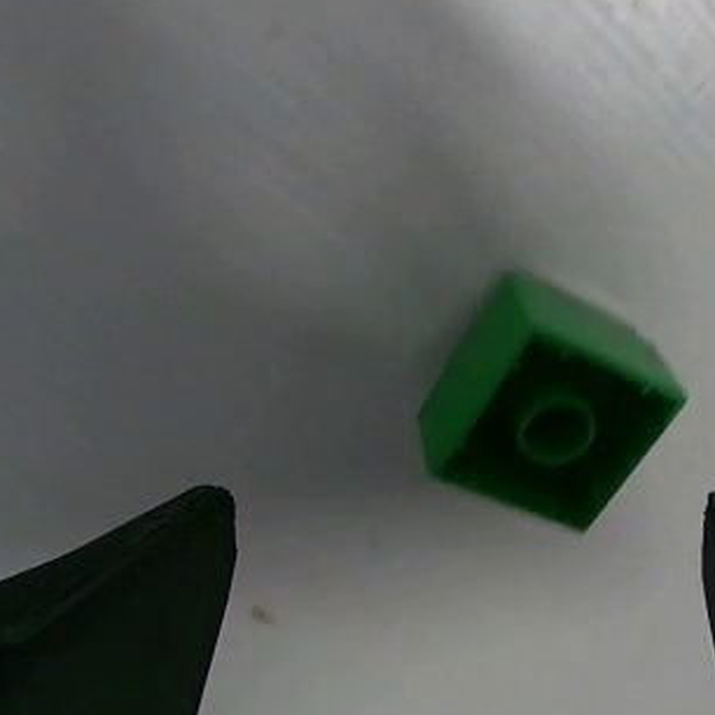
**Question:** Measure the width of the green lego @ <547, 405> from the image. Report lengths in m.
**Answer:** Around 0.036m.

